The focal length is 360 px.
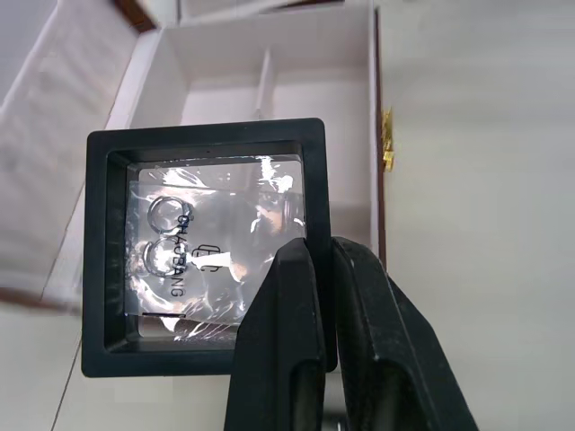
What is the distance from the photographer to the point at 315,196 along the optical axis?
0.100 m

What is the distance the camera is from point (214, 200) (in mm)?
111

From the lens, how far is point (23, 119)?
0.202 m

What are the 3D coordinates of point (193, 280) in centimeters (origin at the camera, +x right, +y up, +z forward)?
(-2.9, -2.0, 10.8)

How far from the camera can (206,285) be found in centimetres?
10.8

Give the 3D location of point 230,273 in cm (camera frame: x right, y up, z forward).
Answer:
(-1.8, -1.8, 10.8)

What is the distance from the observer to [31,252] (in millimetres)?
200

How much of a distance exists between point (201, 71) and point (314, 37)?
102mm

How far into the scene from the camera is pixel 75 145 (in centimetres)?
23.1

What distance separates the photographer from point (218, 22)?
275 mm

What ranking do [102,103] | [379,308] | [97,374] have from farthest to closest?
[102,103] → [97,374] → [379,308]

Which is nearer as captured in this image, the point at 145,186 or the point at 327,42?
the point at 145,186

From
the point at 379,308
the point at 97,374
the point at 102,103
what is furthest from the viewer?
the point at 102,103

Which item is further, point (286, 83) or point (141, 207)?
point (286, 83)

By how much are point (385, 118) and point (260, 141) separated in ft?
0.450

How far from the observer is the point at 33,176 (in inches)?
8.06

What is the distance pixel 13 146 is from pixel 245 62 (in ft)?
0.592

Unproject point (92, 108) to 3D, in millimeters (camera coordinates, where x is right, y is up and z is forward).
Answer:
(-137, 75, 247)

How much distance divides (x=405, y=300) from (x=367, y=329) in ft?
0.046

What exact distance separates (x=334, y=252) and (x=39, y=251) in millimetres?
192

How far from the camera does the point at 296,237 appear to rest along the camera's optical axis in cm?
10.9

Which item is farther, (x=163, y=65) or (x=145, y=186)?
(x=163, y=65)
